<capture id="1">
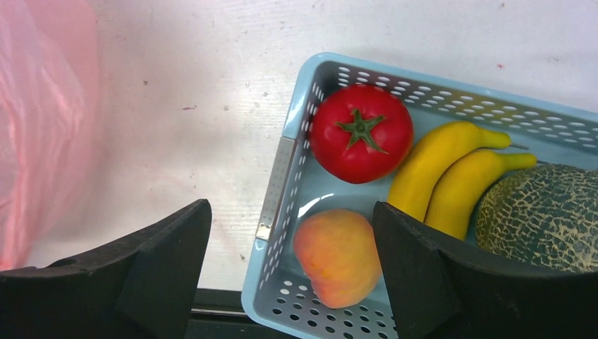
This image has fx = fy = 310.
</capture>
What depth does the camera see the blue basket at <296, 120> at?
8.7in.
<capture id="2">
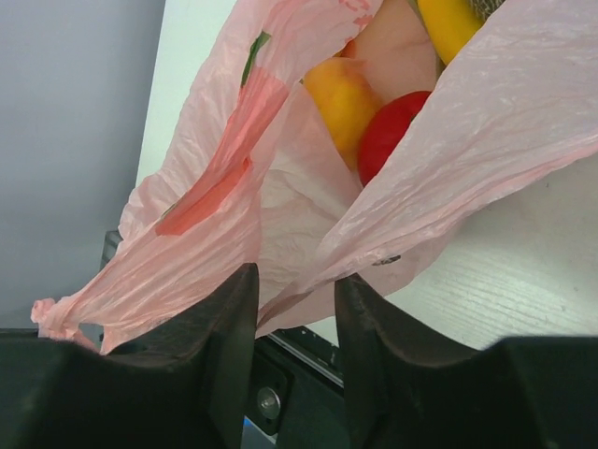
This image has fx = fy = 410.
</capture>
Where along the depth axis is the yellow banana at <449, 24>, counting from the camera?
9.4in.
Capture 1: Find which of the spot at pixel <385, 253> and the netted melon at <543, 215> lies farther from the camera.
The netted melon at <543, 215>.
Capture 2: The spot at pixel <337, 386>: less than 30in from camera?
Yes.
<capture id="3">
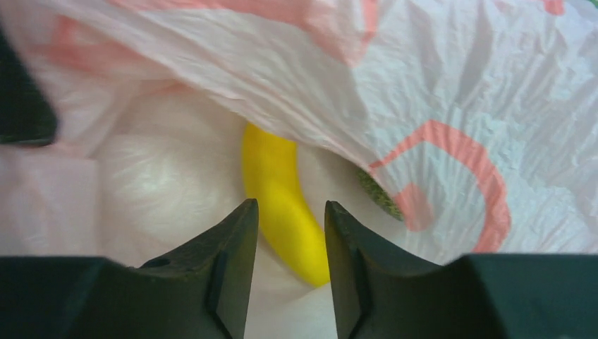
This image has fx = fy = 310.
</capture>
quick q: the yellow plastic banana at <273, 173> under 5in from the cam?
No.
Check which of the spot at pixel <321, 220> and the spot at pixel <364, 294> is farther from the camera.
The spot at pixel <321, 220>.
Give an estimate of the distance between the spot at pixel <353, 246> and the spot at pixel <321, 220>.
6.2in.
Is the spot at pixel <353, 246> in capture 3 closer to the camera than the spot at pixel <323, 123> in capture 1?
Yes.
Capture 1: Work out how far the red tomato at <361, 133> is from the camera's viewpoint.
9.0in.
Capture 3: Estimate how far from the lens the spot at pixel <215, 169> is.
8.4in.
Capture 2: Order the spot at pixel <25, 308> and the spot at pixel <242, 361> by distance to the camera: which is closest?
The spot at pixel <242, 361>.
